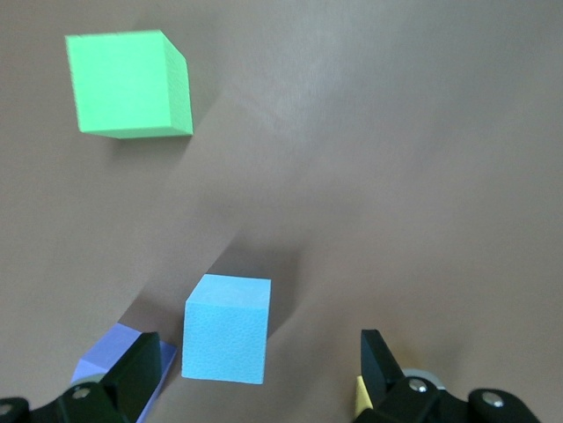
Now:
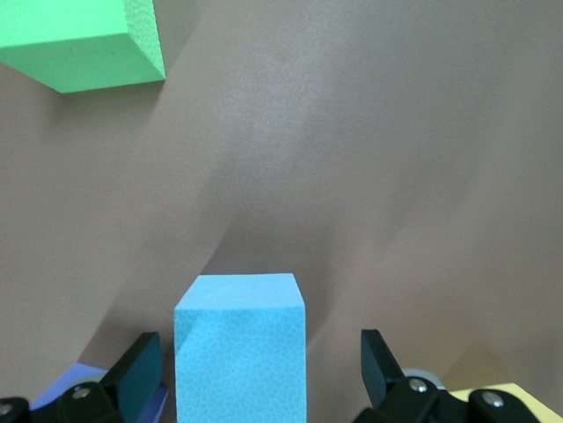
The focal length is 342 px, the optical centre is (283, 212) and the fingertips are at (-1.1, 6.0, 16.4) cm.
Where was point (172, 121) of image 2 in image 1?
[195, 164]
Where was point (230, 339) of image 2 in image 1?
[218, 324]
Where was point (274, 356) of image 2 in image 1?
[245, 338]
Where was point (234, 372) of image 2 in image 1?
[219, 344]
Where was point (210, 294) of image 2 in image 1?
[210, 292]
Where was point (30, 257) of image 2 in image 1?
[90, 249]
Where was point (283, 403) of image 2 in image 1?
[249, 366]
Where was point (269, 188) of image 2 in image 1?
[263, 214]
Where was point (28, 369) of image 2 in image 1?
[85, 323]
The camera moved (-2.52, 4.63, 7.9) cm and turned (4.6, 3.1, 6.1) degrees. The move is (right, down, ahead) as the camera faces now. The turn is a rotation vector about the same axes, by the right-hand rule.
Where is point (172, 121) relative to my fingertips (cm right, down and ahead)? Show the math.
In image 1: (195, 164)
Lens distortion: small
With the camera's turn undone = (195, 164) rotated by (-4.6, -3.1, -6.1) degrees = (172, 202)
Parallax in y = 202 - 121 = 81 px
Pixels from centre = 202 - 212 = -10 px
Depth = (focal length * move down - pixels from centre * move ahead) / parallax = (342 * 4.63 - (-10) * 7.9) / 81 = (1583.46 - (-79)) / 81 = 1662.46 / 81 = 20.5 cm
Right of the camera = (x - centre x) * depth / focal length = (172 - 283) * 20.5 / 342 = -6.7 cm
Down from the camera = (y - centre y) * depth / focal length = (121 - 212) * 20.5 / 342 = -5.5 cm
From the fingertips = (right, down, depth) - fingertips = (-6.7, -5.5, 20.5) - (-1.1, 6.0, 16.4) = (-5.6, -11.5, 4.1) cm
Between the fingers? no
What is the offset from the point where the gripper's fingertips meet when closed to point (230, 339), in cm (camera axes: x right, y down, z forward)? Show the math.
In image 1: (218, 324)
Lens distortion: small
With the camera's turn undone = (218, 324) rotated by (-4.6, -3.1, -6.1) degrees = (211, 364)
Parallax in y = 364 - 339 = 25 px
Pixels from centre = 364 - 212 = 152 px
Depth = (focal length * move down - pixels from centre * move ahead) / parallax = (342 * 4.63 - 152 * 7.9) / 25 = (1583.46 - 1200.8) / 25 = 382.66 / 25 = 15.3 cm
Right of the camera = (x - centre x) * depth / focal length = (230 - 283) * 15.3 / 342 = -2.4 cm
Down from the camera = (y - centre y) * depth / focal length = (339 - 212) * 15.3 / 342 = 5.7 cm
From the fingertips = (right, down, depth) - fingertips = (-2.4, 5.7, 15.3) - (-1.1, 6.0, 16.4) = (-1.3, -0.3, -1.1) cm
Between the fingers? yes
